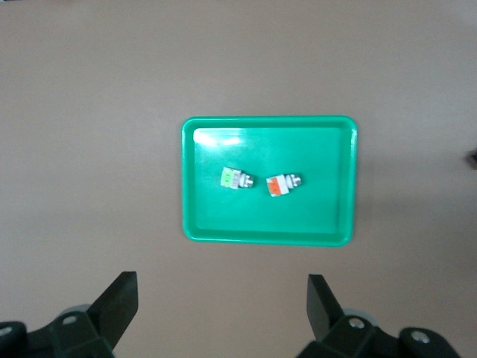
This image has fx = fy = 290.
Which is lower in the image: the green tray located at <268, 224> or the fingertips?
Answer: the fingertips
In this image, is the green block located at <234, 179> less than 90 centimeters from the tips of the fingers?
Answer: yes
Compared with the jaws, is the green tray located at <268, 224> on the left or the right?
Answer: right
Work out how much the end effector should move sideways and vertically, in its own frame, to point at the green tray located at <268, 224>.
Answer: right: 6.7 centimeters; down: 6.3 centimeters
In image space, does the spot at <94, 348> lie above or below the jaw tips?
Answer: below
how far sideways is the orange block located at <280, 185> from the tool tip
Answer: right: 8.6 centimeters
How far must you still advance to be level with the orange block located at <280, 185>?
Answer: approximately 39.9 centimeters
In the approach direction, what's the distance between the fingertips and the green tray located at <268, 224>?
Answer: approximately 43.5 centimeters
